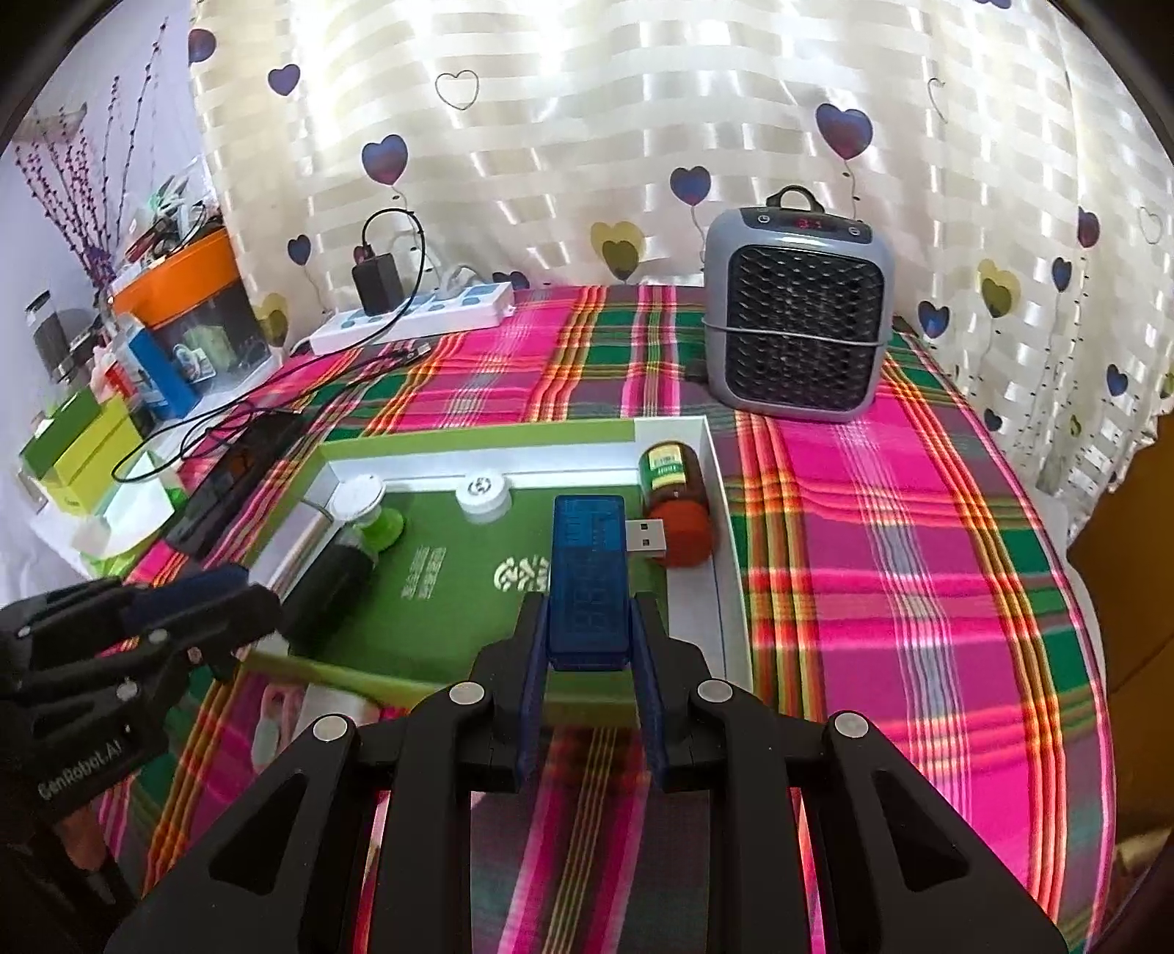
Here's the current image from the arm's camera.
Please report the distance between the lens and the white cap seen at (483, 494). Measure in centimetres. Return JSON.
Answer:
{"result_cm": 22.6}
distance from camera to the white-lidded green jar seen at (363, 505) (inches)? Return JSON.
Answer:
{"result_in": 8.3}
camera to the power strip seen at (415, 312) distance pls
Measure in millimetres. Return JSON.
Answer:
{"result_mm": 440}
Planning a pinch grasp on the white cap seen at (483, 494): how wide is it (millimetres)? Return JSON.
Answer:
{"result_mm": 27}
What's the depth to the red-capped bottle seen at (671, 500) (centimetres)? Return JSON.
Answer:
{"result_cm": 19.4}
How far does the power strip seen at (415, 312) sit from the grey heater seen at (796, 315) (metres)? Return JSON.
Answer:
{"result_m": 0.386}
